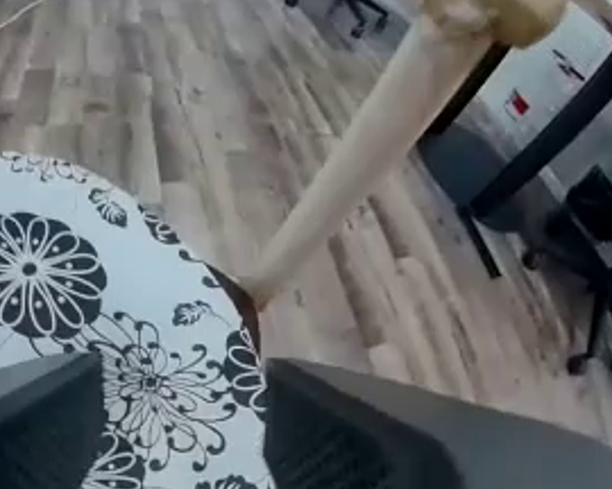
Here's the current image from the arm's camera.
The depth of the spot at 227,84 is 107 cm.
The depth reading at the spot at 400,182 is 113 cm.
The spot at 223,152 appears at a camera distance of 91 cm.
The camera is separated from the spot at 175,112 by 91 cm.
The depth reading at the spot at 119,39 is 99 cm.
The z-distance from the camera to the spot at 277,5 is 159 cm.
